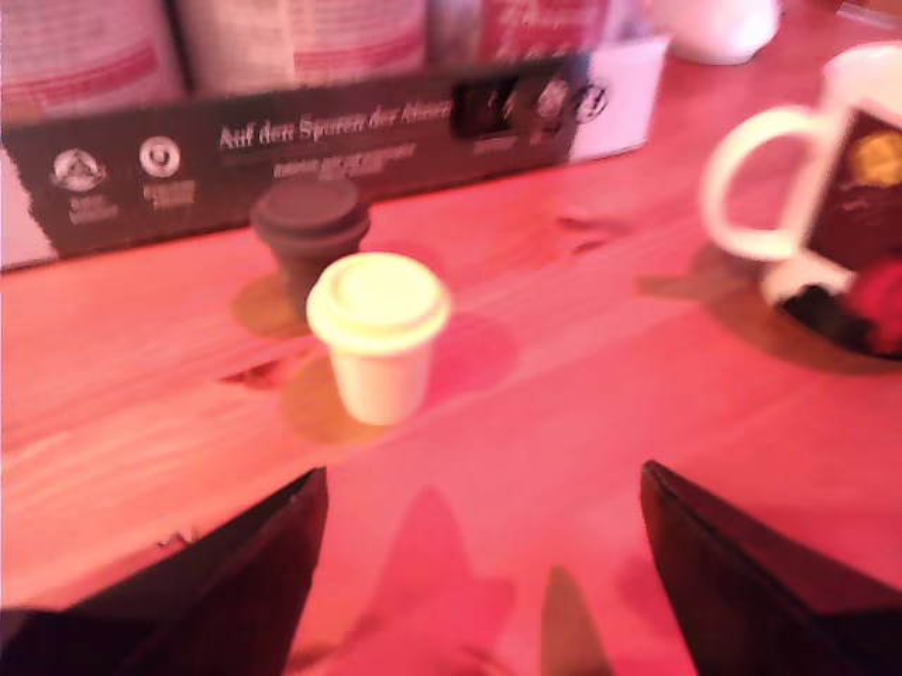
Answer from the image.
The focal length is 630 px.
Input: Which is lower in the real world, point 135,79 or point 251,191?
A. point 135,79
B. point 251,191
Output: B
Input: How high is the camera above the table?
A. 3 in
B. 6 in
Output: B
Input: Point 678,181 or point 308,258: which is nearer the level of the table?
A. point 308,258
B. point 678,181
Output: B
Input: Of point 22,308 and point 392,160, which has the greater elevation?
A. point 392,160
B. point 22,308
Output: A
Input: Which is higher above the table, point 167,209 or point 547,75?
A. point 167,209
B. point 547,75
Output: B
